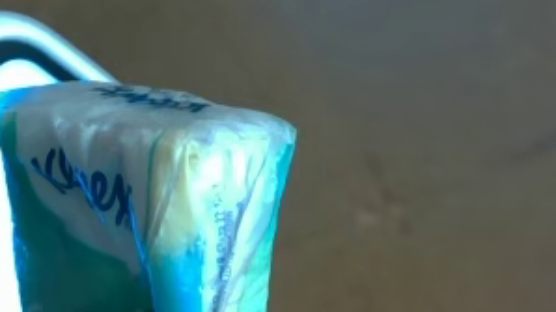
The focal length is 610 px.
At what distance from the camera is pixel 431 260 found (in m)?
0.265

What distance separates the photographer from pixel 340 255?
27.1 centimetres

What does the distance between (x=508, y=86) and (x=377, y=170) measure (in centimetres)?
5.7

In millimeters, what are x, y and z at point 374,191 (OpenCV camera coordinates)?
(38, 14, 254)

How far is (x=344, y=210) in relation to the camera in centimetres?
26.1

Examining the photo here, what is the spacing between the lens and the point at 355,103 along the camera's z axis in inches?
9.30

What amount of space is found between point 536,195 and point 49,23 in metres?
0.203

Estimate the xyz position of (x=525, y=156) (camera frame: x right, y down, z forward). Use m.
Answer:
(0.090, 0.000, 0.235)

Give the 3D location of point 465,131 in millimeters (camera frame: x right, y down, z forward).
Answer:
(68, -9, 234)

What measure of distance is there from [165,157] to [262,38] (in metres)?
0.156

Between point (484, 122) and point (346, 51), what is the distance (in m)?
0.056

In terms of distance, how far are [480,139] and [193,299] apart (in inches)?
6.99

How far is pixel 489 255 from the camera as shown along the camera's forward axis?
25.9 centimetres

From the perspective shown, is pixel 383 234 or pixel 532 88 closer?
pixel 532 88

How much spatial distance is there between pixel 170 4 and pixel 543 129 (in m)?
0.144

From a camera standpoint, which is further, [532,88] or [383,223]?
[383,223]

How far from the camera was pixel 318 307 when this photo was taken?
0.943ft

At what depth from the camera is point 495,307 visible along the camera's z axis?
10.64 inches

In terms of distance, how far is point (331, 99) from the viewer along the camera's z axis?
0.779 feet

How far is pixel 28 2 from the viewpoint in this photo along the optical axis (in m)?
0.237
